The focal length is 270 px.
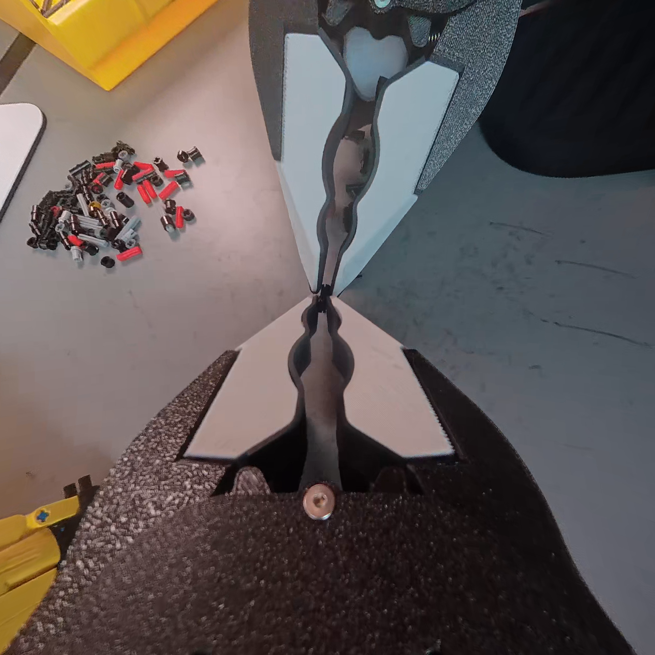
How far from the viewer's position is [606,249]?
15.2 centimetres

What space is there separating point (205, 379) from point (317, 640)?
65 millimetres

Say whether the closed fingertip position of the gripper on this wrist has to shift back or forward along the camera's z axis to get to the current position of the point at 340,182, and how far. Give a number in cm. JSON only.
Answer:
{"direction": "forward", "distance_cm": 3.4}

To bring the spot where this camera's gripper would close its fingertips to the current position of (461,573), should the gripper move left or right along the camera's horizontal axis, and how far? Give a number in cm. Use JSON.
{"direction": "right", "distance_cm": 2.1}

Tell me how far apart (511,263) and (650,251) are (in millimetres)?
71

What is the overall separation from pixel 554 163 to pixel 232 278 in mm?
205

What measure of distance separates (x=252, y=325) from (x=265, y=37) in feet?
0.412

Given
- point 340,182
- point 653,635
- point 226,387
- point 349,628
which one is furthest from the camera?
point 340,182

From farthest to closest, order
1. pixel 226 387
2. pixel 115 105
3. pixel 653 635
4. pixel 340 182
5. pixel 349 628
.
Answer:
pixel 115 105 > pixel 340 182 > pixel 653 635 > pixel 226 387 > pixel 349 628

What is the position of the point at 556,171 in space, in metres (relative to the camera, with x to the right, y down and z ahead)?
(0.137, -0.093, 0.164)

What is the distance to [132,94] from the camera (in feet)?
0.781

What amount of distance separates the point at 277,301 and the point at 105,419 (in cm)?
12.0

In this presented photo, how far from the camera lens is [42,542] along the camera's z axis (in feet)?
0.359

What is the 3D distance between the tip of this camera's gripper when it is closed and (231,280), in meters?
0.068

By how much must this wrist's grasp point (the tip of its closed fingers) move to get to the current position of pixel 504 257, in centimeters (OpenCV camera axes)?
(10.2, -2.6, 0.6)

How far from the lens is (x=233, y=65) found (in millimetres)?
233

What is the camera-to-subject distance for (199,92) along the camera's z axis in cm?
22.8

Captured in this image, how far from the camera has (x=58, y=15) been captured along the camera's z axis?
188mm

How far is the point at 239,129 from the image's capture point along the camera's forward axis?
0.212 m

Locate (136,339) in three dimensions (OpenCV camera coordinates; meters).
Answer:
(-0.120, 0.008, 0.172)

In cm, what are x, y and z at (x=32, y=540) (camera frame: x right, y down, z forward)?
(-11.4, 8.3, 10.6)

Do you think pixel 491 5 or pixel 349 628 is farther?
pixel 491 5

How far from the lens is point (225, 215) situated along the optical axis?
191 millimetres

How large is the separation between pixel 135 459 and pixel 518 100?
0.251 metres

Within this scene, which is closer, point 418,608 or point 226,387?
point 418,608

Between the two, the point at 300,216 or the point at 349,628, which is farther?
the point at 300,216

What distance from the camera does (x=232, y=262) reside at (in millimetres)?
180
